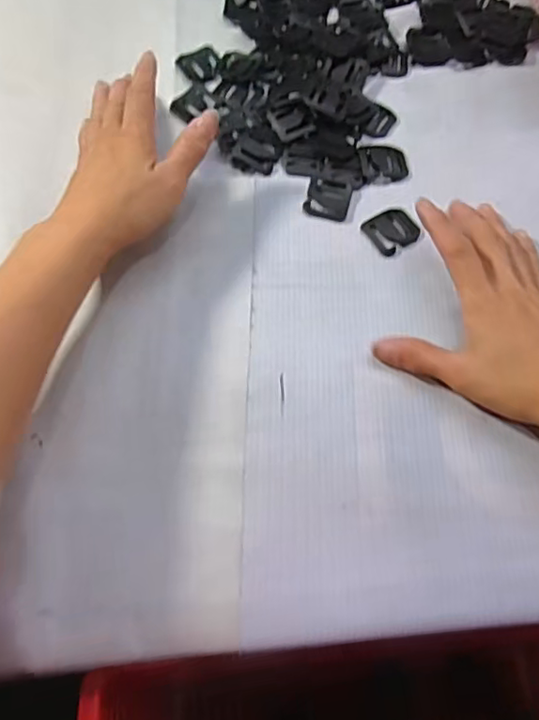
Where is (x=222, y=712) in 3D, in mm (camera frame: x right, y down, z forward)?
(-30, 229, 392)

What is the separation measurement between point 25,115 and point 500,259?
1.167 feet

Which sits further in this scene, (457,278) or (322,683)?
(322,683)

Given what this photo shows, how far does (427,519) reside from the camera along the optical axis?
31.9cm

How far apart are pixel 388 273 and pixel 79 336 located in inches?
7.85

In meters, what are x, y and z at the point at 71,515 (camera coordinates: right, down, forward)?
(-0.105, 0.083, 0.326)

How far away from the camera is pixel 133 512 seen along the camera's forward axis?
1.067ft

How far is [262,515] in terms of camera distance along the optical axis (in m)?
0.322

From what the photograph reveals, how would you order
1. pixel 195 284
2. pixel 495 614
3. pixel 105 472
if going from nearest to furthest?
pixel 495 614 < pixel 105 472 < pixel 195 284

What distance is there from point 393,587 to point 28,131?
1.294 ft

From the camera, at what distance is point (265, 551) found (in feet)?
1.033

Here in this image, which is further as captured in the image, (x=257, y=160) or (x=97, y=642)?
(x=257, y=160)

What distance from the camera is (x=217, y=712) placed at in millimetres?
392

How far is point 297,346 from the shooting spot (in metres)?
0.361

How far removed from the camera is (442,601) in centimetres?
30.4

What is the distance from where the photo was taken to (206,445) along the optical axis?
1.112 feet

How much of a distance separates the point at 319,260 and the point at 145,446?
161 mm

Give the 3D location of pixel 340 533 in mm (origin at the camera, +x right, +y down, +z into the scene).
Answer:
(39, 93, 317)

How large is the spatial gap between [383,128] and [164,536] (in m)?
0.319

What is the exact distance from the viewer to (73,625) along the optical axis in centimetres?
30.6

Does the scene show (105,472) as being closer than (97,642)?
No

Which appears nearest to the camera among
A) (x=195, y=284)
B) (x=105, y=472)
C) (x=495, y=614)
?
(x=495, y=614)

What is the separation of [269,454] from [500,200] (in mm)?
240
